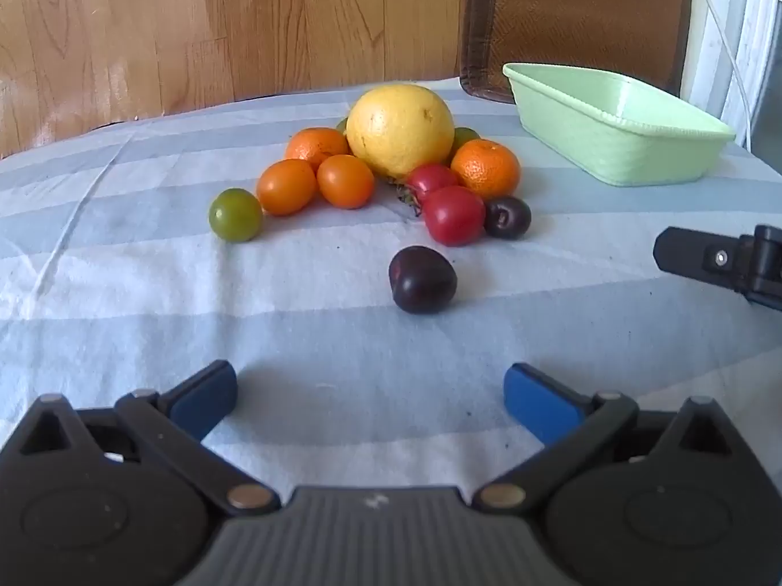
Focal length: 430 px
- Please report the distance between the lens and the dark plum @ (423, 279). Measure in centimeters. Return JSON.
- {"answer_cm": 16.5}
- For a two-finger grasp, how wide is the dark plum @ (423, 279), in centimeters? Return JSON.
- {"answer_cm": 2.7}
- What depth would a depth sensor at the camera report for the green fruit @ (236, 215), in centimeters? Return JSON.
- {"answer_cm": 20.4}
- Along the viewing direction, how far away is the wood-pattern board, in centimeters? Return JSON.
- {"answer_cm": 33.3}
